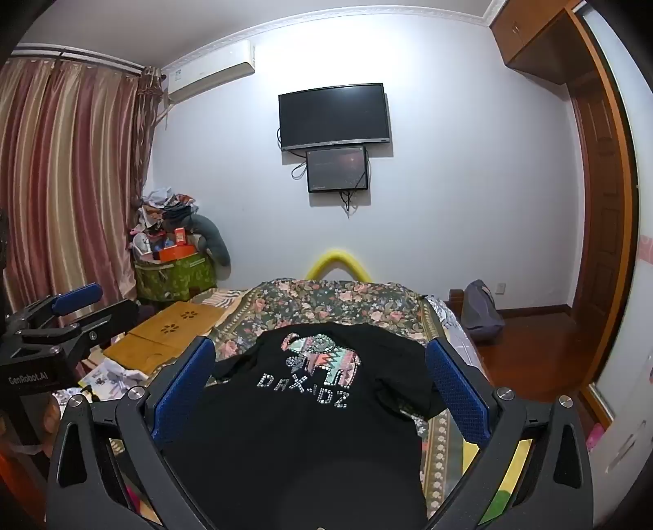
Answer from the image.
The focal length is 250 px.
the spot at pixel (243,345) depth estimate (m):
0.75
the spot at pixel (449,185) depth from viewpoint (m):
1.46
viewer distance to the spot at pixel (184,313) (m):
0.99
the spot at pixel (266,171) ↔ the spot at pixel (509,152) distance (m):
1.81
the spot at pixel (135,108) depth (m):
1.45
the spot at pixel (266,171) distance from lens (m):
1.70
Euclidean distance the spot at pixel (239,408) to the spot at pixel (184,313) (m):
0.78
